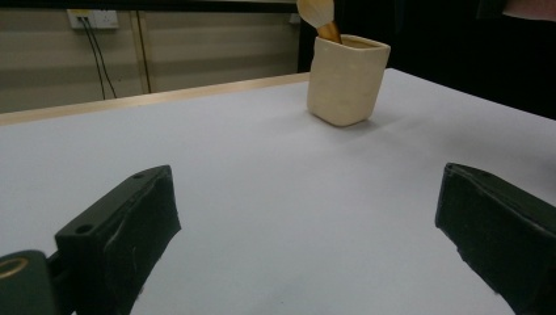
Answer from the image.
> How broad is the cup?
[A] 2.5 cm
[B] 9.9 cm
[C] 5.0 cm
[D] 19.7 cm
B
> What's the z-distance of the cup from the camera?
[A] 170.8 cm
[B] 36.2 cm
[C] 16.7 cm
[D] 78.7 cm
B
